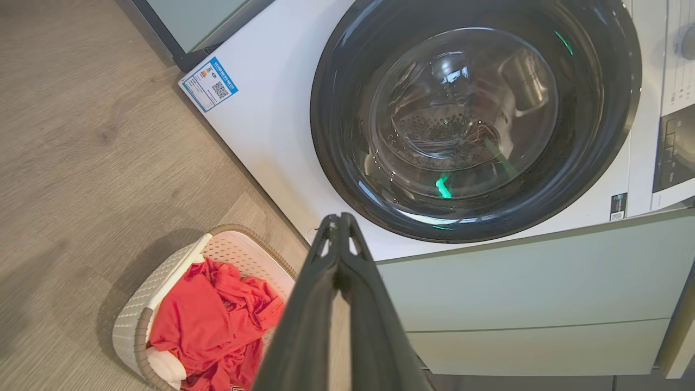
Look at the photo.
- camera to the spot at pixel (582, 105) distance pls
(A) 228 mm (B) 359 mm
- B
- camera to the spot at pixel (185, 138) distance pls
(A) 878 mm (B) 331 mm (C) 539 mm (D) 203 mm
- C
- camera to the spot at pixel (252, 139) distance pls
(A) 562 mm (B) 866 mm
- A
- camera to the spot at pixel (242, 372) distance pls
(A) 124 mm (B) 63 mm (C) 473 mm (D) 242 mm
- C
